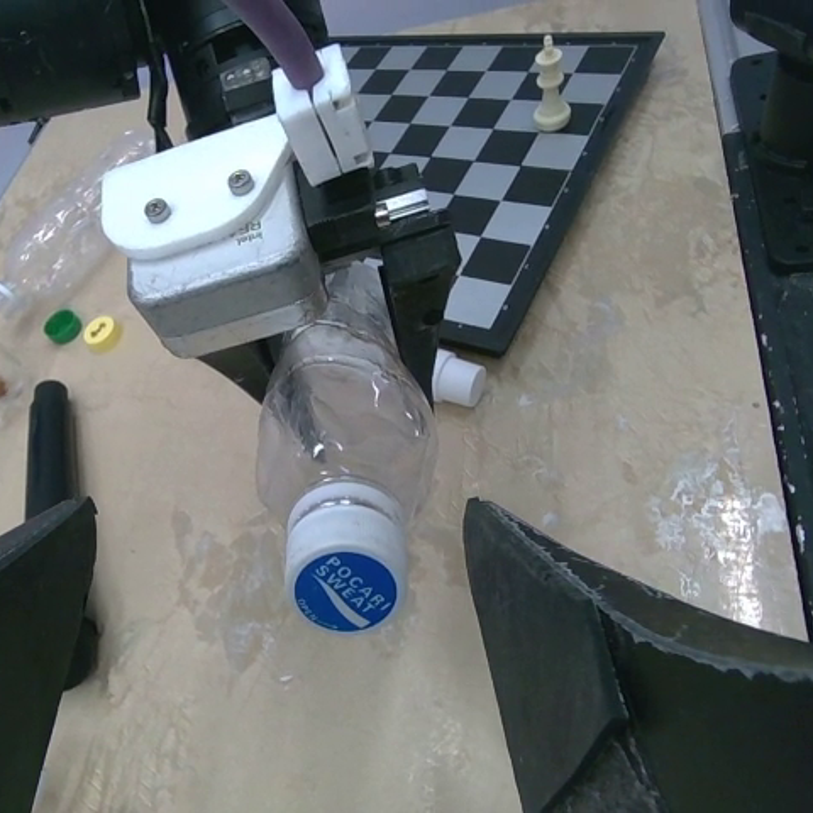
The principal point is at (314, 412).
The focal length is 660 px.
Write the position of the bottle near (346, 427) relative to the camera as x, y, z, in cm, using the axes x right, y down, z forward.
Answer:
[0.9, 0.4, 18.4]
